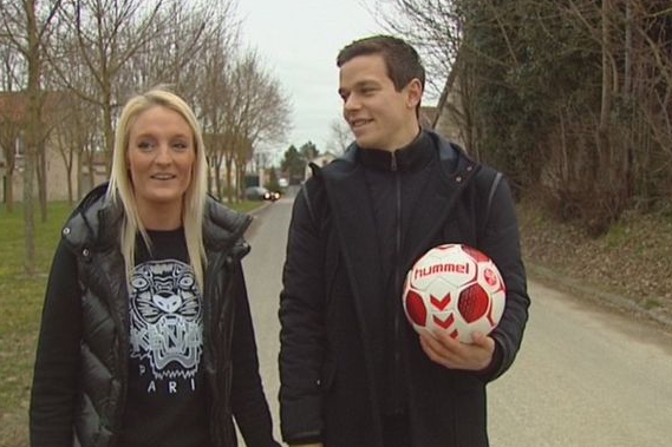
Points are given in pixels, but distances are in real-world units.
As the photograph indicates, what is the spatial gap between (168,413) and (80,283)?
52 centimetres

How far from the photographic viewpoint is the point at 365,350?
8.37 ft

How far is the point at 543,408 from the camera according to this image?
21.3 ft

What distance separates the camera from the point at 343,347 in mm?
2603

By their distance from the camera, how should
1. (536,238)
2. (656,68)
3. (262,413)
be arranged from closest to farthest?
(262,413) → (656,68) → (536,238)

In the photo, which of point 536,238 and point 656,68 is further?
point 536,238

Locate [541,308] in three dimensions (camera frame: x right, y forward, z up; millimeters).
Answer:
(3194, 12018, -1322)

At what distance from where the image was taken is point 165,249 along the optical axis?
268 cm

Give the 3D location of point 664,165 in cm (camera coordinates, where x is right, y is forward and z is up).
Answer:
(640, 1508, 113)

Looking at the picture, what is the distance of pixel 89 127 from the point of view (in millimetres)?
29773

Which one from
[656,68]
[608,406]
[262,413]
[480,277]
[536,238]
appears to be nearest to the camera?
[480,277]

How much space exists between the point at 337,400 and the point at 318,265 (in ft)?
1.51

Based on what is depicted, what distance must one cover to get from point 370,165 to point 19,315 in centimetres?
864

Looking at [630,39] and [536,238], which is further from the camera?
[536,238]

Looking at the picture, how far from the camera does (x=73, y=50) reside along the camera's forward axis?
14795 mm

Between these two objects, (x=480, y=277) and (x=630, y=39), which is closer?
(x=480, y=277)

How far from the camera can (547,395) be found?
6889mm

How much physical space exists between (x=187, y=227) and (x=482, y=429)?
1238mm

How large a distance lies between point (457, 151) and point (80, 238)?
131 cm

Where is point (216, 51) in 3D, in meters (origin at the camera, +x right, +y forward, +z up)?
(-3.65, 23.76, 5.27)

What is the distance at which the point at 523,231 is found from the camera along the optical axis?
21058 millimetres

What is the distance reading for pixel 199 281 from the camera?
104 inches

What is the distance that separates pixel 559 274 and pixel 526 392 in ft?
29.6
